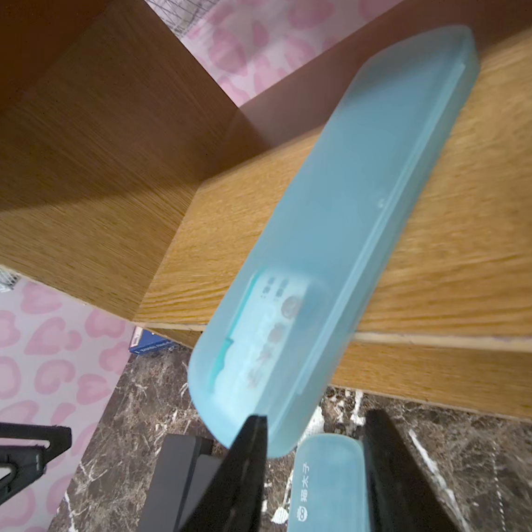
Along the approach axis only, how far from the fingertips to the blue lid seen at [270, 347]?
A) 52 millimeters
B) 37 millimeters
B

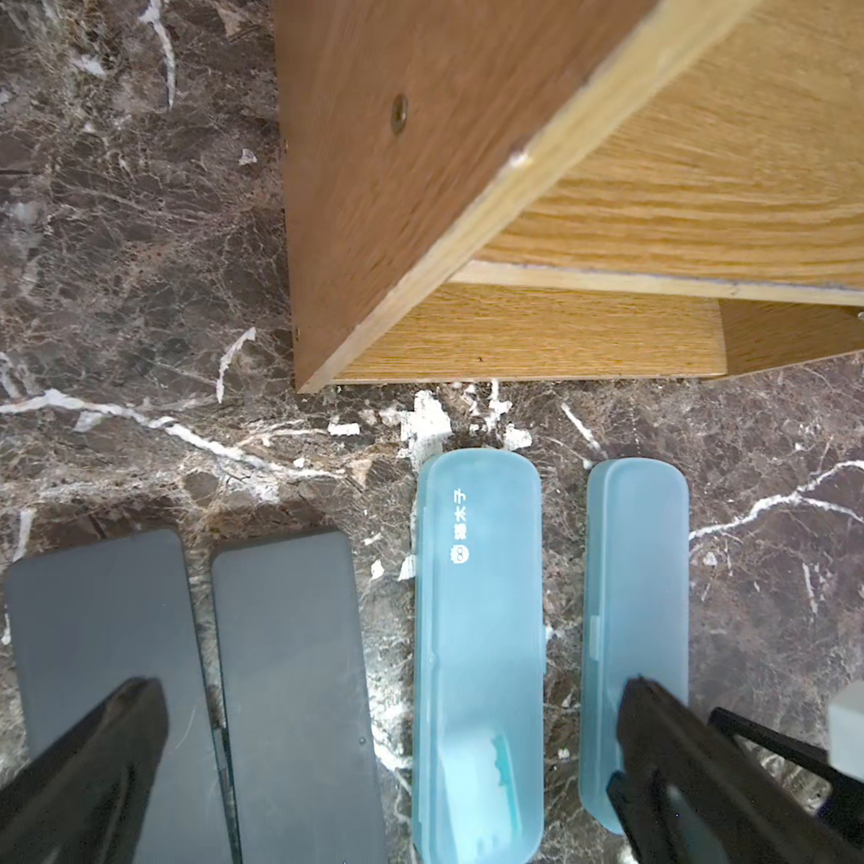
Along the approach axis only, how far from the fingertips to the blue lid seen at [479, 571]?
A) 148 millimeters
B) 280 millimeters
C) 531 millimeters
A

